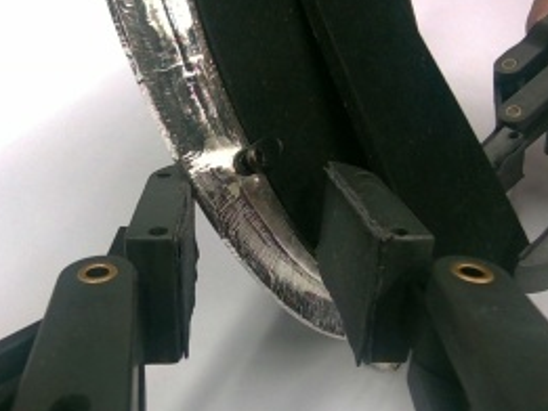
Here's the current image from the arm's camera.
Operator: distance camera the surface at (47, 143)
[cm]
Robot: Looks like 18.9 cm.
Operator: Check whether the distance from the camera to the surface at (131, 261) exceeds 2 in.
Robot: Yep
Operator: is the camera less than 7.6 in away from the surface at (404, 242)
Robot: Yep
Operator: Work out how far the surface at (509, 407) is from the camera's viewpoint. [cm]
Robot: Maybe 5.4 cm.
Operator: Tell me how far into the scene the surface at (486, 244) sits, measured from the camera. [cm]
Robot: Close to 14.3 cm.
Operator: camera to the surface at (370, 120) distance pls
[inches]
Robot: About 4.4 in from the camera.
